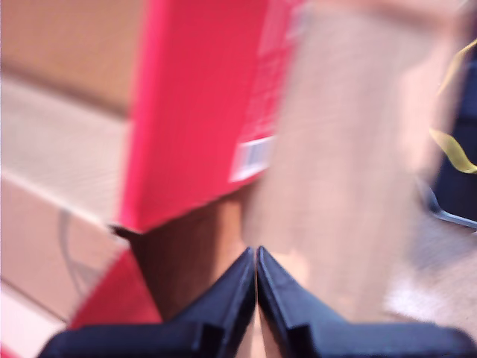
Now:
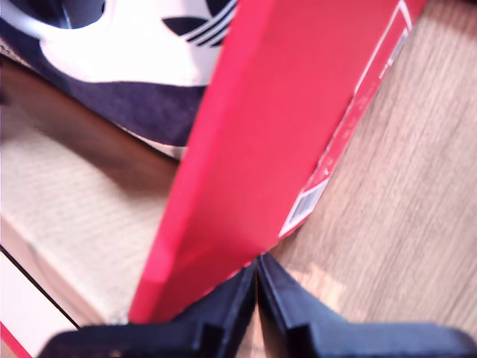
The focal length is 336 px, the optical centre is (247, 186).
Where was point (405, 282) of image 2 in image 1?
[316, 198]
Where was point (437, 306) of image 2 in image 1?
[342, 211]
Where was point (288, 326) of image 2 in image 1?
on the gripper
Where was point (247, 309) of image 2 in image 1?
on the gripper
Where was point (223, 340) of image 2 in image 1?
on the gripper
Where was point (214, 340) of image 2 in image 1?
on the gripper
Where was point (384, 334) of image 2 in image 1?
on the gripper
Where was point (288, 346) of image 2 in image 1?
on the gripper
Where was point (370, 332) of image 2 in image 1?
on the gripper
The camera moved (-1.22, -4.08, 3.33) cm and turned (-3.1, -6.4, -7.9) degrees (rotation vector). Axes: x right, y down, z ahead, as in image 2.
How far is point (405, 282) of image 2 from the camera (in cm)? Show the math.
Match in image 1: (316, 198)
Lens distortion: small
Corrected for the turn = (316, 198) rotated by (3.1, 6.4, 7.9) degrees = (355, 192)
Parallax in y = 192 - 282 = -90 px
Pixels from centre = 192 - 186 = 6 px
Depth = (focal length * move down - pixels from centre * move ahead) / parallax = (336 * (-4.08) - 6 * 3.33) / (-90) = (-1370.88 - 19.98) / (-90) = -1390.86 / (-90) = 15.5 cm
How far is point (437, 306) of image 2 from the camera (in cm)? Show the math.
Match in image 1: (342, 211)
Lens distortion: small
Corrected for the turn = (342, 211) rotated by (3.1, 6.4, 7.9) degrees = (380, 209)
Parallax in y = 209 - 306 = -97 px
Pixels from centre = 209 - 186 = 23 px
Depth = (focal length * move down - pixels from centre * move ahead) / parallax = (336 * (-4.08) - 23 * 3.33) / (-97) = (-1370.88 - 76.59) / (-97) = -1447.47 / (-97) = 14.9 cm
